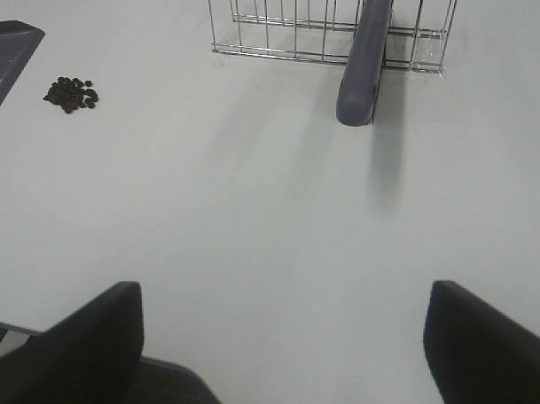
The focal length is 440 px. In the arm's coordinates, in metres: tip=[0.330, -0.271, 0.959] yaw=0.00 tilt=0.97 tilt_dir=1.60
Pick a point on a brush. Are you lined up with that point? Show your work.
Brush: at (365, 62)
Going straight down, the gripper lands: below the image
Gap right in the image ~ 0.063 m
Gap up in the image ~ 0.242 m
Image right, in the arm's axes = (cos(yaw), sin(yaw)) = (cos(0.00), sin(0.00)) = (1.000, 0.000)
Image up, in the arm's axes = (-sin(yaw), cos(yaw)) = (0.000, 1.000)
Move = gap right * image right + gap up * image up = 0.063 * (1.000, 0.000) + 0.242 * (0.000, 1.000) = (0.063, 0.242) m
Goal = tip + move = (0.330, -0.271) + (0.063, 0.242) = (0.393, -0.029) m
Length of the move = sqrt(0.063**2 + 0.242**2) = 0.250 m
Lined up (within 0.02 m)? 0.250 >= 0.02, so no
